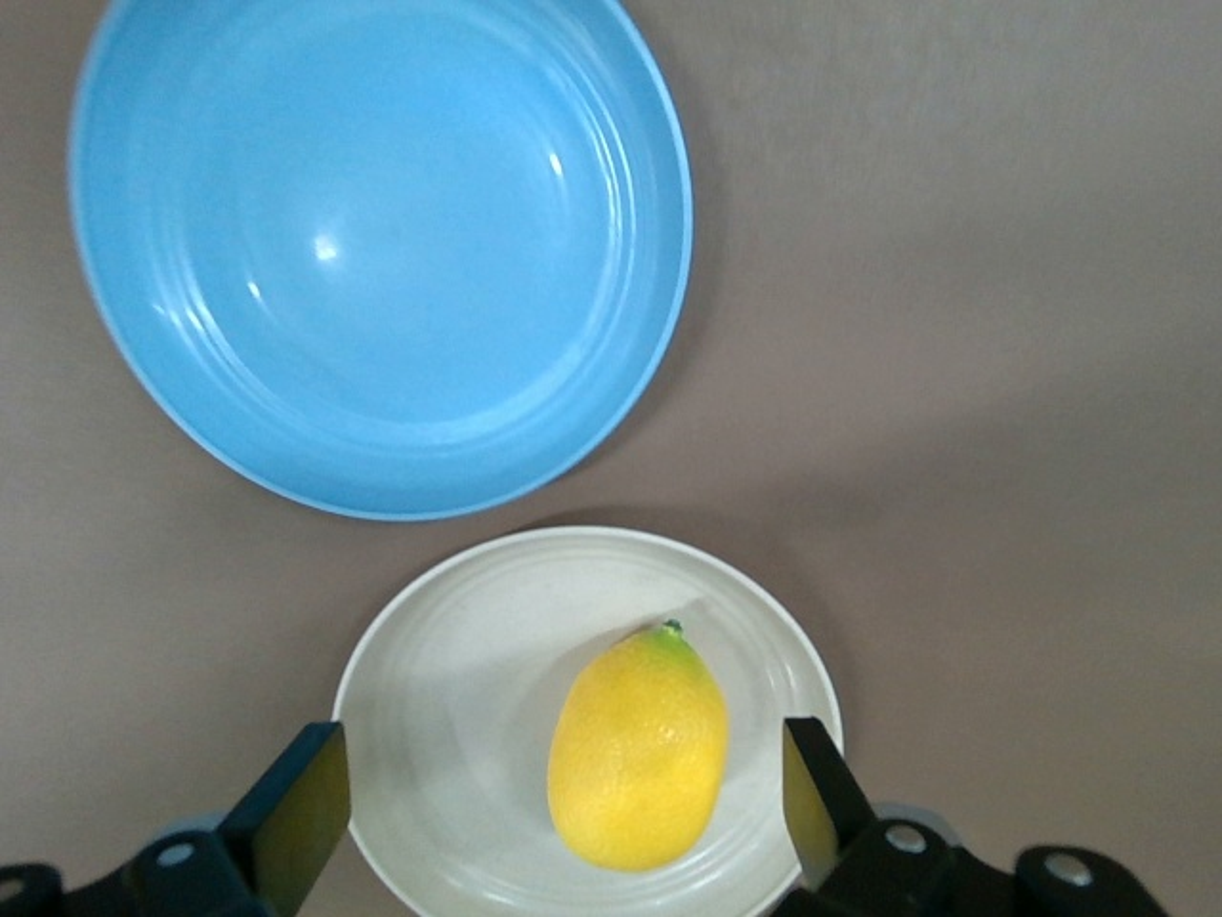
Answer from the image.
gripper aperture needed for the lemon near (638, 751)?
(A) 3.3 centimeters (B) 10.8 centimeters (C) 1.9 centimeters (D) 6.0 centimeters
D

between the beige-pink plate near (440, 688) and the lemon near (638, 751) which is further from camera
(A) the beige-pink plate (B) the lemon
A

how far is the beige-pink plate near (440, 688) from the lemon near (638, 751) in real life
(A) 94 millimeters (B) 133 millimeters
A

